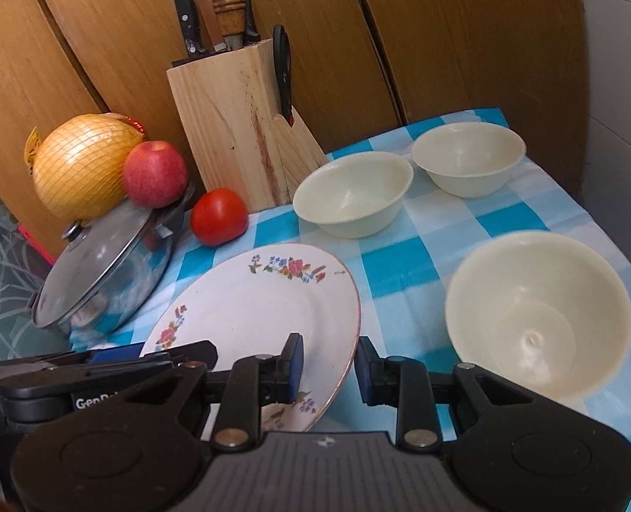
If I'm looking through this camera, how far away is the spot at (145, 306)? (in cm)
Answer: I'd say 36 cm.
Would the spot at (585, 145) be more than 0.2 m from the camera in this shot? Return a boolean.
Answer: True
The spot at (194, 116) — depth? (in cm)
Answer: I'd say 32 cm.
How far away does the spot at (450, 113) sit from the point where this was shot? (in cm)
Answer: I'd say 41 cm.
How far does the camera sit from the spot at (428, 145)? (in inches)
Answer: It's about 12 in away.
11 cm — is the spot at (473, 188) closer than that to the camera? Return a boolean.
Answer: False
